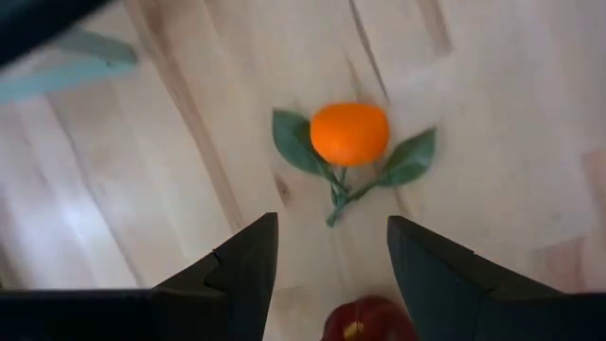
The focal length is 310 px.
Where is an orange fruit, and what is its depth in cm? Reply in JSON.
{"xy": [350, 126], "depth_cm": 15.7}
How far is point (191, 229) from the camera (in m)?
0.226
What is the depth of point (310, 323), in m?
0.220
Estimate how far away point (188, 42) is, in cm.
20.3
